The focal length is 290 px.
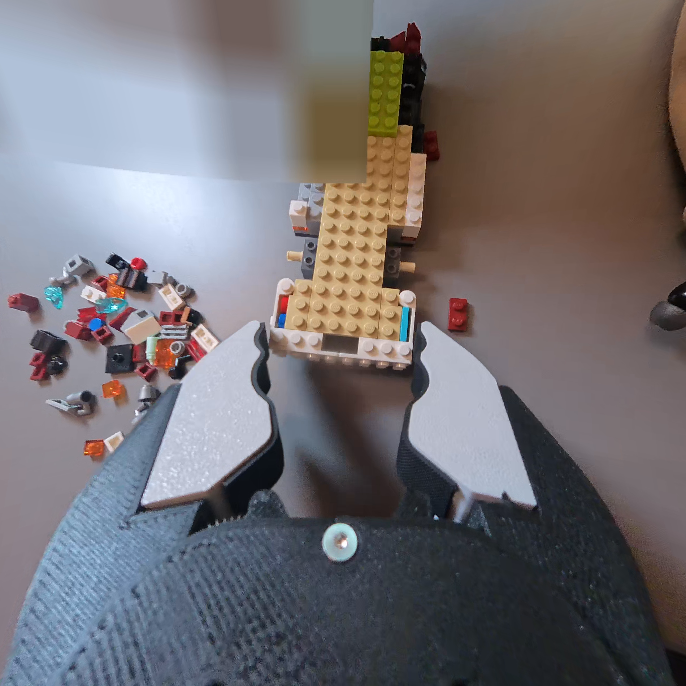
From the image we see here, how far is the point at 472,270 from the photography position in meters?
0.152

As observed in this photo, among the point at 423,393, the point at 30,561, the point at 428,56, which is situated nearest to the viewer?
the point at 423,393

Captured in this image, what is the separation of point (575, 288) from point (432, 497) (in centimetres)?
13.3

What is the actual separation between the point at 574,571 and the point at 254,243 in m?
0.183

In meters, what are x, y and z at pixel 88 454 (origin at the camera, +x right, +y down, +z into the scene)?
(-0.139, 0.061, 0.158)

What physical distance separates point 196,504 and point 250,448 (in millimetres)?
15

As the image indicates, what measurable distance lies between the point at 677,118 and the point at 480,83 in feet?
0.318

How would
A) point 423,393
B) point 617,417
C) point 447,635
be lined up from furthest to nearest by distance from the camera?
point 617,417
point 423,393
point 447,635

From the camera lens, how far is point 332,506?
13.9 cm

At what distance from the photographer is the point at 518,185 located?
157 millimetres

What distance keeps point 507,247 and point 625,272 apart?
53mm

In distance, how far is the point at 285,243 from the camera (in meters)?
0.171

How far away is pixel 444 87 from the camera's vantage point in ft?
0.574

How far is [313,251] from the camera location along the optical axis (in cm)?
14.4

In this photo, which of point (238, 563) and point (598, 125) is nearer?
point (238, 563)

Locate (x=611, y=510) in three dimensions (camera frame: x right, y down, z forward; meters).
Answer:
(0.112, 0.070, 0.122)

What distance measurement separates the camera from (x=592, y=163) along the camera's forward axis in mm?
153

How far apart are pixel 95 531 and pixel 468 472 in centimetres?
7.6

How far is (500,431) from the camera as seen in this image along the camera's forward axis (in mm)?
75

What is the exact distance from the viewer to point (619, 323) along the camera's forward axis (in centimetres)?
13.6

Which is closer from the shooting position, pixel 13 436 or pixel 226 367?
pixel 226 367

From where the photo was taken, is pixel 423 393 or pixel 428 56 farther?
pixel 428 56

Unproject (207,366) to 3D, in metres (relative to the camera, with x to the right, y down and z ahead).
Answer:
(-0.045, 0.008, 0.096)
